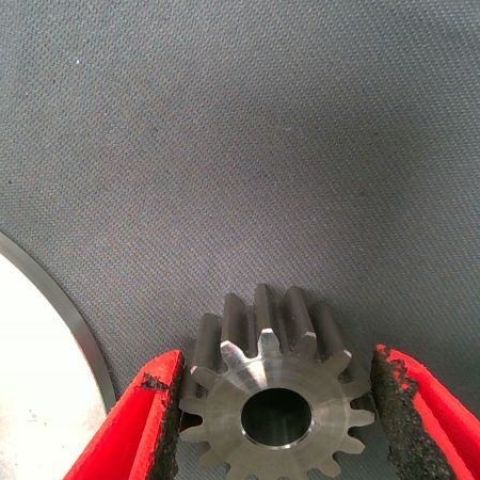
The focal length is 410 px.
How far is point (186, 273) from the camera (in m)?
0.103
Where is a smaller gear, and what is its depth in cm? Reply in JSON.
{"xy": [274, 411], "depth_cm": 8.8}
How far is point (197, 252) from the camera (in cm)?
10.1
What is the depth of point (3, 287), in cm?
9.6
